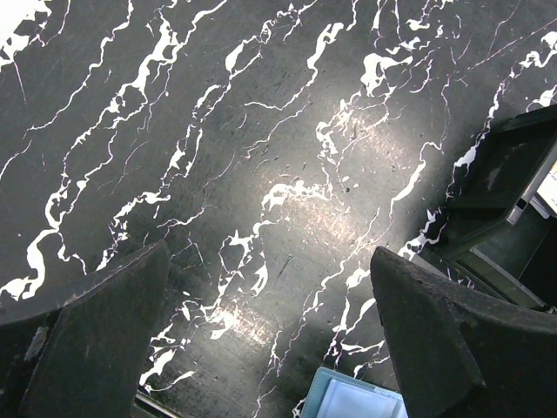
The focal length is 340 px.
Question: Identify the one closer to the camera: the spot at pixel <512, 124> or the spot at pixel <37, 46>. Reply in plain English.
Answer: It looks like the spot at pixel <37, 46> is nearer.

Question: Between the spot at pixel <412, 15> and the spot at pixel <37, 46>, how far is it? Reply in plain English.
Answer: approx 33.0 cm

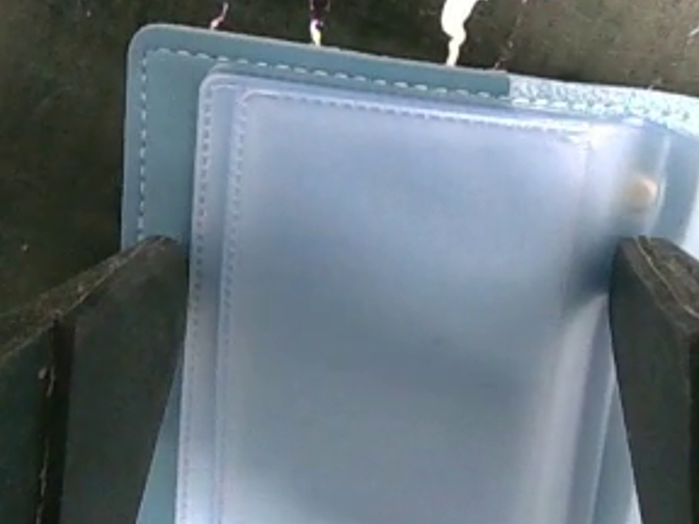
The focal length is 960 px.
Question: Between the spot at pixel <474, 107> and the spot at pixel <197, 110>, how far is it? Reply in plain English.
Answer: approx 4.3 cm

